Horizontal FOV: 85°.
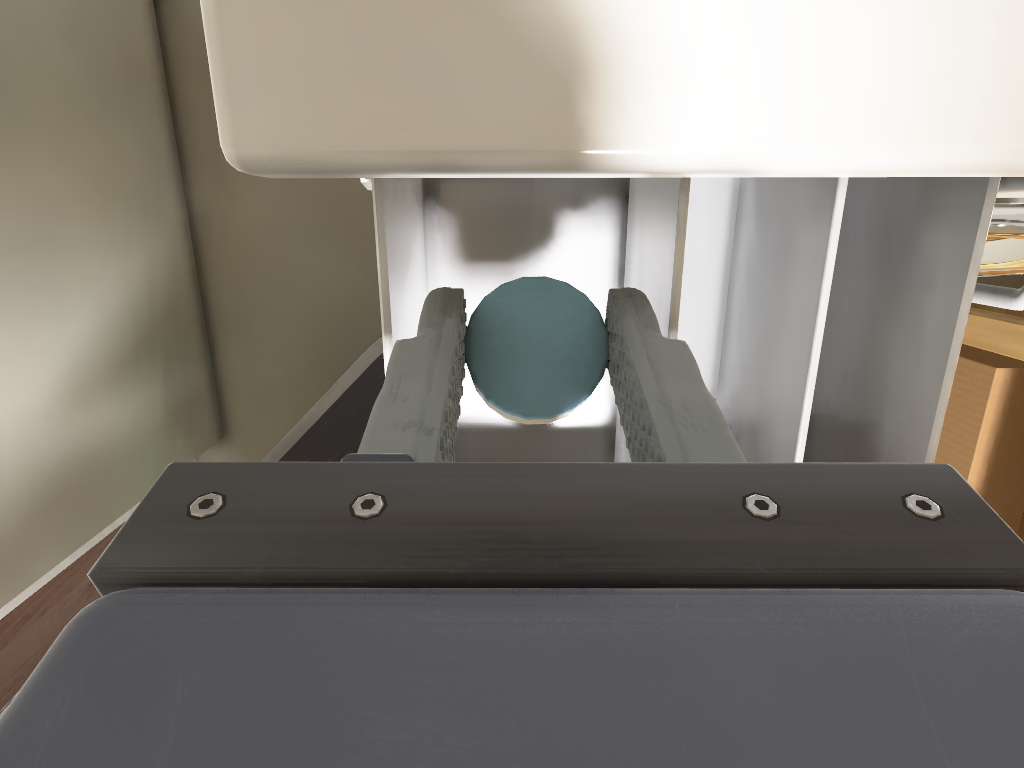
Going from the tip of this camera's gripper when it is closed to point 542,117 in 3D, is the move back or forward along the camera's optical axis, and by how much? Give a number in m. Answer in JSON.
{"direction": "back", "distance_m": 0.044}

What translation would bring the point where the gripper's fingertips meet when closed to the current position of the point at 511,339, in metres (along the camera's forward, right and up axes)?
(-0.010, -0.007, -0.007)

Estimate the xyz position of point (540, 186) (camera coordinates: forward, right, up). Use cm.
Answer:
(22.5, 1.1, 8.0)

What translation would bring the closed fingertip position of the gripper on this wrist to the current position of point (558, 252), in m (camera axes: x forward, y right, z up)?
(0.070, 0.013, 0.036)

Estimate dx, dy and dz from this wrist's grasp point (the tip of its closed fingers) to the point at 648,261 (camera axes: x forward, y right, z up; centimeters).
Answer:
(3.0, 4.0, 2.3)

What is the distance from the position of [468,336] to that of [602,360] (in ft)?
0.121

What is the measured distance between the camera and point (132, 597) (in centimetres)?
6.1

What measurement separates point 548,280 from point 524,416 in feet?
0.126

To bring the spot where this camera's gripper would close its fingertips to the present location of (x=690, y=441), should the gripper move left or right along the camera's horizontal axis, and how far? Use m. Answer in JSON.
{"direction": "right", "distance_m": 0.025}

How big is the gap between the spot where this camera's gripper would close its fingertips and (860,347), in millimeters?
135

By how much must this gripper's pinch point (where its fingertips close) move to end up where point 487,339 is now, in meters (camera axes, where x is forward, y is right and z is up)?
(-0.010, -0.013, -0.007)

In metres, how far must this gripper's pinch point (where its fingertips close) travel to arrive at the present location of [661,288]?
0.044

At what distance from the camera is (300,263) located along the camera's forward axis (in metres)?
0.962

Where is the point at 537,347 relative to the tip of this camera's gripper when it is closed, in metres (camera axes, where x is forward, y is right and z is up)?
(-0.011, 0.000, -0.009)

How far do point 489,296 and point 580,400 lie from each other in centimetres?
3.8

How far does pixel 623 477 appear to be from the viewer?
76mm

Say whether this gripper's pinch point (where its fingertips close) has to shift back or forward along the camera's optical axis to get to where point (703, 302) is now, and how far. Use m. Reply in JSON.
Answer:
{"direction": "forward", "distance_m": 0.076}

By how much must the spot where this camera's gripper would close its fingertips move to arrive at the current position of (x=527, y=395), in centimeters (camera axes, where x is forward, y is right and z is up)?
(-1.3, -0.3, -2.2)

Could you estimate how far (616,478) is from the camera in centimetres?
7.6

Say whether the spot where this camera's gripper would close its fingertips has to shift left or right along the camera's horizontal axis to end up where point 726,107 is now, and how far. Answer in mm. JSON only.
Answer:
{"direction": "right", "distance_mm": 38}
